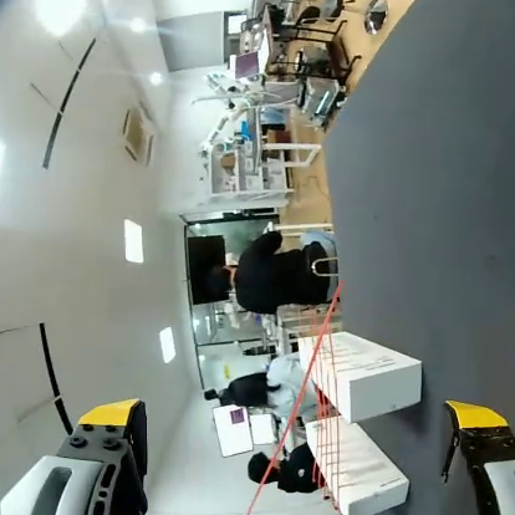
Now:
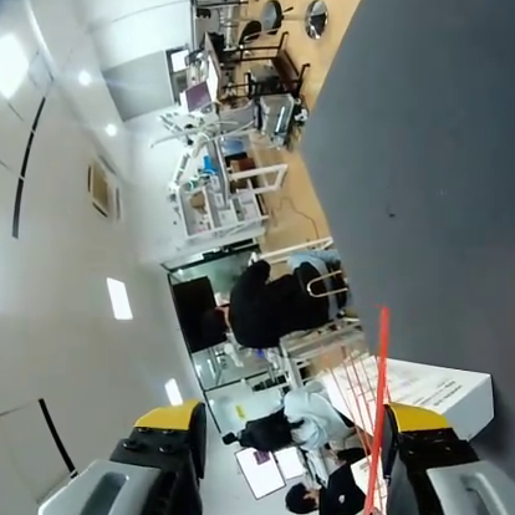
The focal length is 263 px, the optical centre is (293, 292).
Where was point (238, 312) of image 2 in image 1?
[243, 276]
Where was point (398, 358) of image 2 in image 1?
[360, 336]
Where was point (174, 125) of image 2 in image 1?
[219, 86]
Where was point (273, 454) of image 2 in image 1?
[248, 417]
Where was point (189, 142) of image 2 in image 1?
[231, 105]
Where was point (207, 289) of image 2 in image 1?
[220, 247]
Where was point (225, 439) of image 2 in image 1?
[207, 395]
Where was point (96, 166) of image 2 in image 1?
[135, 111]
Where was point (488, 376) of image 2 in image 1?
[419, 362]
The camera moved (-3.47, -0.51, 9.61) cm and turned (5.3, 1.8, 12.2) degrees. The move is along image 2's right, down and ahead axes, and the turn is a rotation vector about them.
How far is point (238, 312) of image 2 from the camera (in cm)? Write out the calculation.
In image 1: (243, 276)
Lens distortion: small
With the camera's turn undone = (243, 276) rotated by (-5.3, -1.8, -12.2) degrees = (235, 312)
Parallax in x = 235 - 238 = -3 px, too small to triangulate
Depth by eye: about 162.5 cm
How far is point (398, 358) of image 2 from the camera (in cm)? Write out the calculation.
In image 1: (360, 336)
Lens distortion: too large to triangulate
Depth by eye: about 40.2 cm
